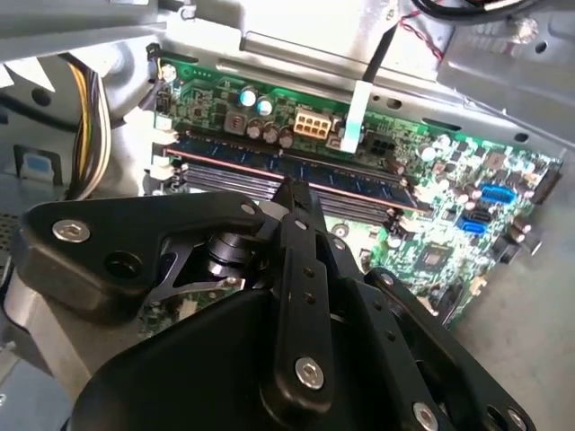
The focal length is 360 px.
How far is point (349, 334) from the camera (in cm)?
8.7
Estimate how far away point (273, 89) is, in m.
0.19
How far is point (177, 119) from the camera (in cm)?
19.7
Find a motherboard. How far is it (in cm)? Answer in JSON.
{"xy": [437, 201], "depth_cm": 22.7}
